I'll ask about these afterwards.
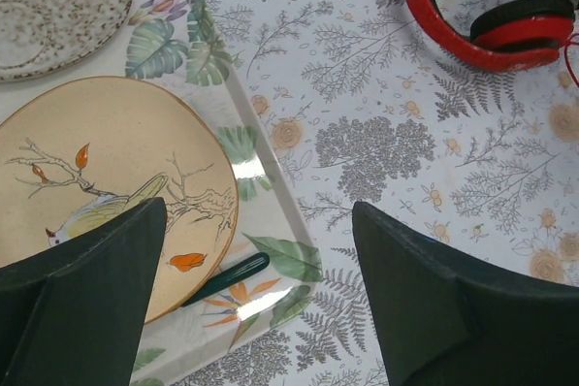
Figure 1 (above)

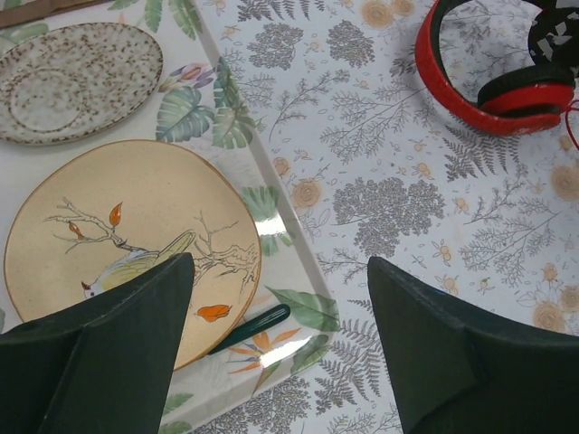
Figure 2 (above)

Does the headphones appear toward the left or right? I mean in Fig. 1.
Right.

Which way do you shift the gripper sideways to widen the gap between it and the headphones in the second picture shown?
Left.

